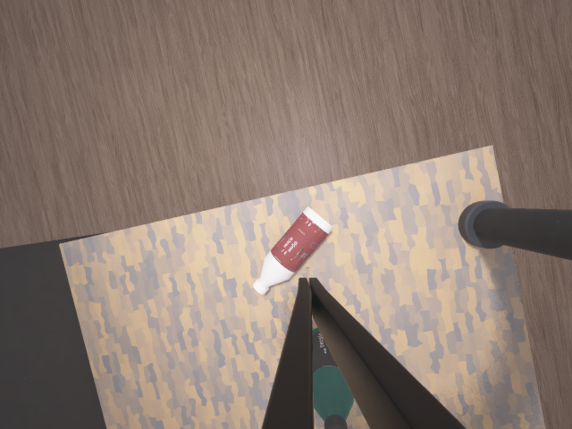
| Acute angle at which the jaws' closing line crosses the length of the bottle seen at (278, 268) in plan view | 50 deg |
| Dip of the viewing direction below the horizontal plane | 84 deg |
